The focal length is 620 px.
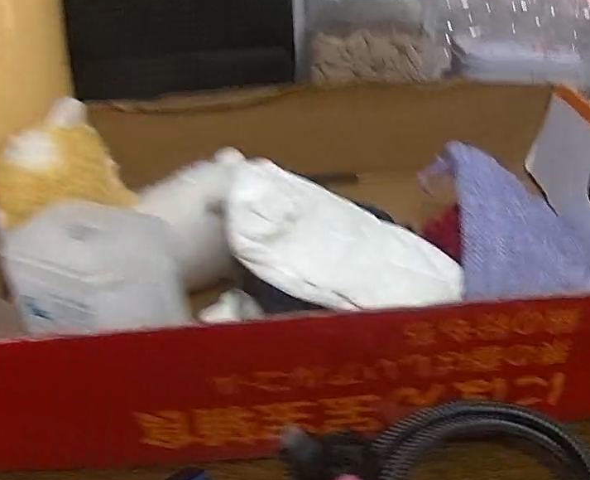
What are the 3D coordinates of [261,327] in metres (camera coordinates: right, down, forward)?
(-0.010, 0.026, 0.182)

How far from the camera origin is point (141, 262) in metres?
0.200

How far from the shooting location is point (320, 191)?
0.289m

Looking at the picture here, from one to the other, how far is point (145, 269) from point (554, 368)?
0.145 meters

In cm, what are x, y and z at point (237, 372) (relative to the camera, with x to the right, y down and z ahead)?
(-1.9, 4.1, 19.3)

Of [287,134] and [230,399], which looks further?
[287,134]

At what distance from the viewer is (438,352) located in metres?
0.193

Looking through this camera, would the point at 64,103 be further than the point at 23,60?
No

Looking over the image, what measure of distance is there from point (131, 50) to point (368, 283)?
0.369 m

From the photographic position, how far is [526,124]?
39.3 centimetres

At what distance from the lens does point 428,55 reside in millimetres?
483

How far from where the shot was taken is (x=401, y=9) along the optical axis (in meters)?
0.454

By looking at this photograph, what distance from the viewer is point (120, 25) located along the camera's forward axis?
50.0 cm

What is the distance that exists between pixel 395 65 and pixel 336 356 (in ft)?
1.137

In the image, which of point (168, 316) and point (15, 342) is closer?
point (15, 342)

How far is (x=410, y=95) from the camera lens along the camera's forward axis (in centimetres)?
38.1

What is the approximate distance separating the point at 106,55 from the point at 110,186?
0.981 ft
